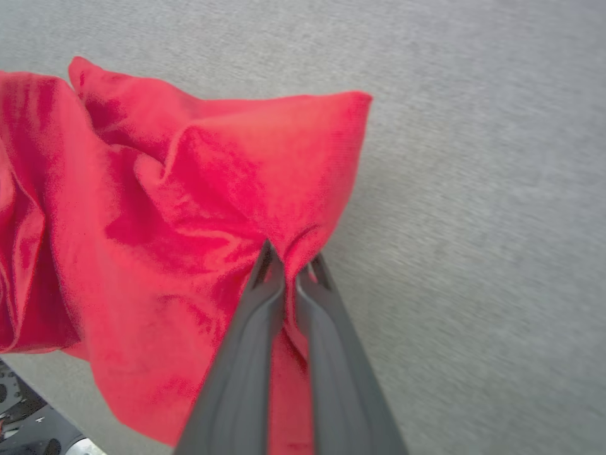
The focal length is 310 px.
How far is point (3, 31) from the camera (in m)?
0.26
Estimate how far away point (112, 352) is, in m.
0.15
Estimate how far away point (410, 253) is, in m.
0.16
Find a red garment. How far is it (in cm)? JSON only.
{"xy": [153, 179], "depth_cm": 14.6}
